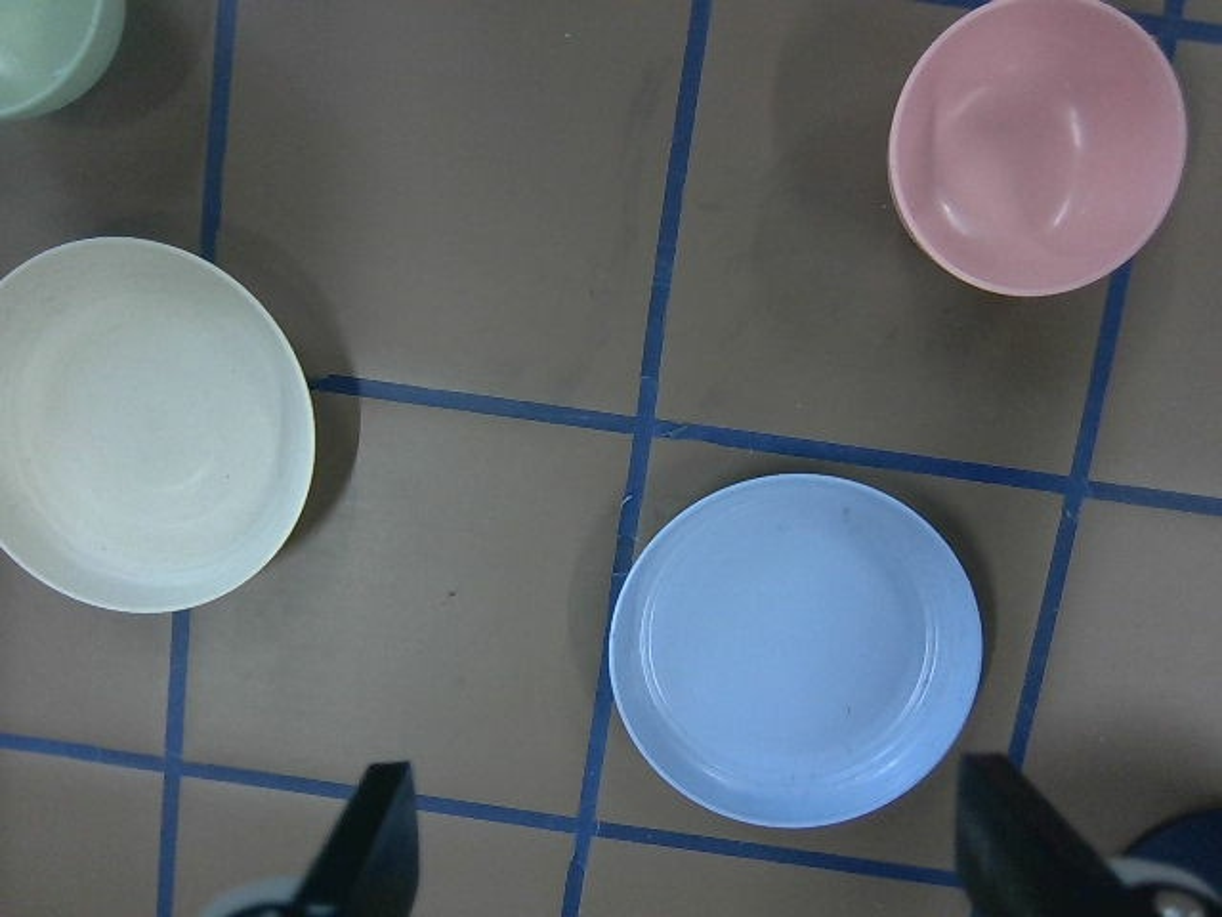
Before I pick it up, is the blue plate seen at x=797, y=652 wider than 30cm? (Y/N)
N
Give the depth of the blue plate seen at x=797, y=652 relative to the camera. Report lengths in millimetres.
503
